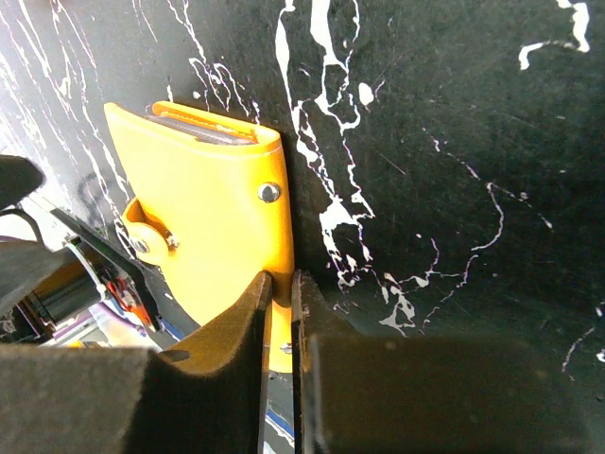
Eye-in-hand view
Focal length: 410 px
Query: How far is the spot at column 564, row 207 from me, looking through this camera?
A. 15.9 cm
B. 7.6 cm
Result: B. 7.6 cm
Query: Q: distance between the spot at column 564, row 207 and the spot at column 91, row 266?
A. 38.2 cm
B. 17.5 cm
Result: A. 38.2 cm
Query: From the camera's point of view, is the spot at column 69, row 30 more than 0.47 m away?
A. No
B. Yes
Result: A. No
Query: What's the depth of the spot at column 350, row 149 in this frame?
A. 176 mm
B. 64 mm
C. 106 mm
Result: C. 106 mm
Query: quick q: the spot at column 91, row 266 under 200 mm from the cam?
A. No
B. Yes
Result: A. No
